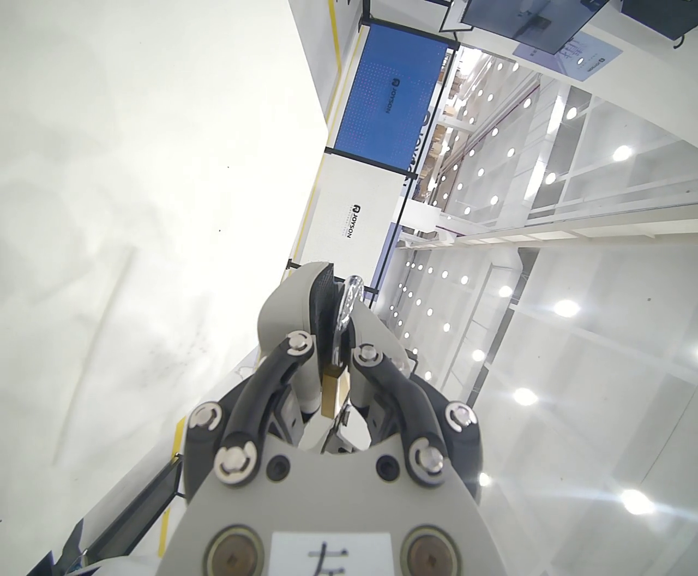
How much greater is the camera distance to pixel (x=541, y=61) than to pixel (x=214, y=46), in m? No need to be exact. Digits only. 2.2
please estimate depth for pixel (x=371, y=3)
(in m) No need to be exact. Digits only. 2.5
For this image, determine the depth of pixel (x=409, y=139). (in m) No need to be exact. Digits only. 2.9
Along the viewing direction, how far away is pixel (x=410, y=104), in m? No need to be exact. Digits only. 2.8
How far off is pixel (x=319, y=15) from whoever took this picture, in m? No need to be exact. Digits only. 1.8
